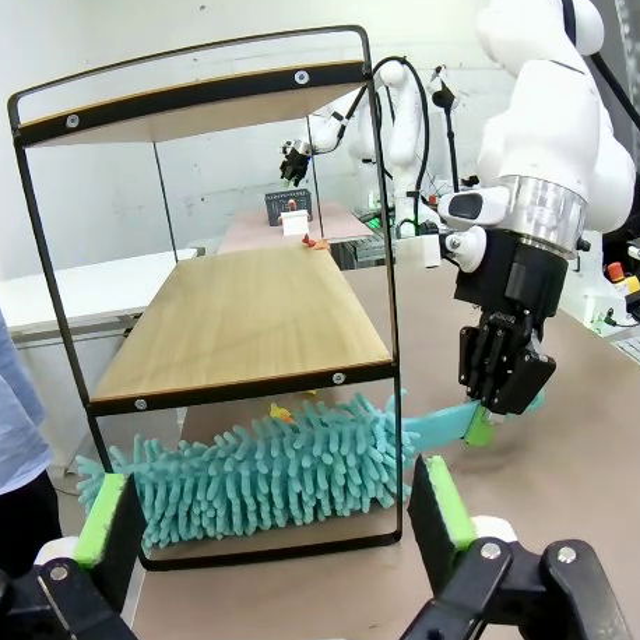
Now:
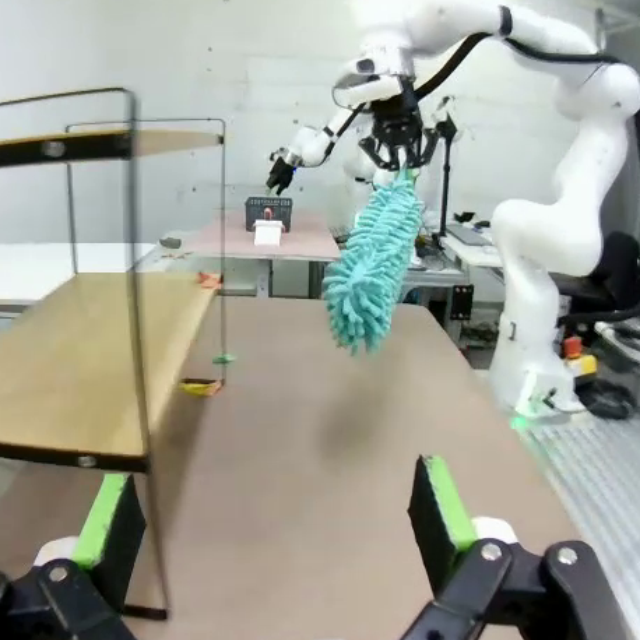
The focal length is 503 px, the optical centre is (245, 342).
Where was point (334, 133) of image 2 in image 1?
[343, 116]
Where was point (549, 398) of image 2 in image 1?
[609, 318]
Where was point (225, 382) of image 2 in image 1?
hidden
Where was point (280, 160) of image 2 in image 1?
[293, 151]
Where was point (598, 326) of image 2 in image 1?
[631, 250]
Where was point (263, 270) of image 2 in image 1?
hidden
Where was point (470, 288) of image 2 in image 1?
hidden
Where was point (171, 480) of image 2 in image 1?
hidden
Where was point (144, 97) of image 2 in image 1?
hidden
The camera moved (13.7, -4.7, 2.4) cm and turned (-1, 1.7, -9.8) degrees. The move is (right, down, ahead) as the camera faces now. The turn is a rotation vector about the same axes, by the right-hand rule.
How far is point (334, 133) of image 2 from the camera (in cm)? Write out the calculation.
Match in image 1: (343, 116)
Lens distortion: too large to triangulate
Depth ≈ 178.7 cm
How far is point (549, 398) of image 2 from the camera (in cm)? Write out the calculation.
Match in image 1: (609, 318)
Lens distortion: too large to triangulate
Depth ≈ 84.9 cm
